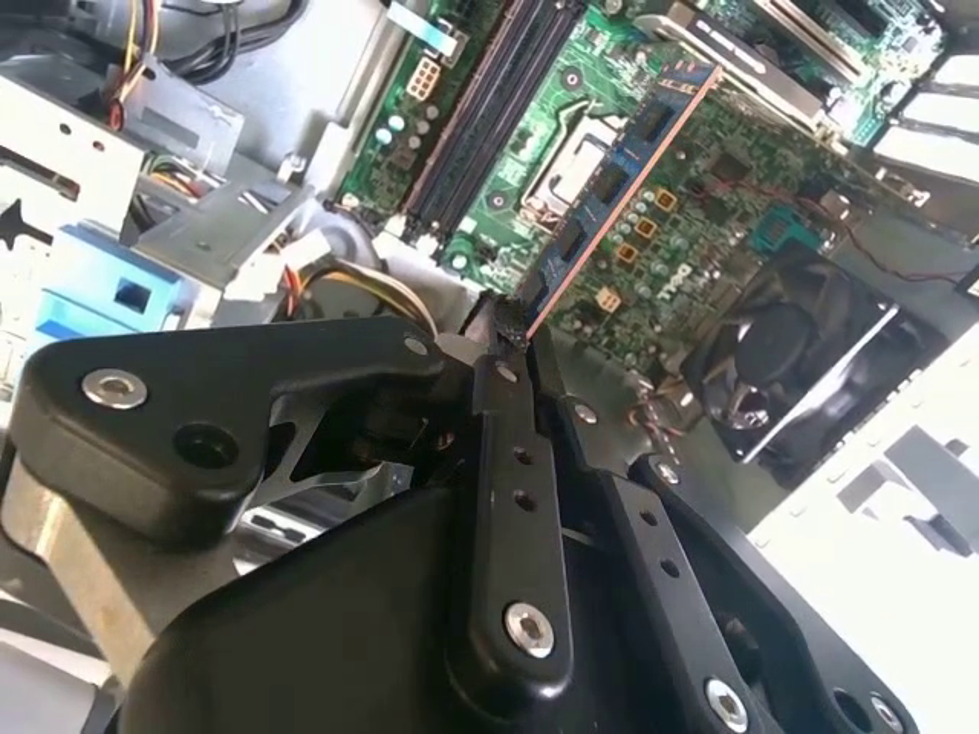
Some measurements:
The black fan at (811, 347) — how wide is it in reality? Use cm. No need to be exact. 9 centimeters
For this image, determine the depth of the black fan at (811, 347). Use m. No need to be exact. 0.27 meters
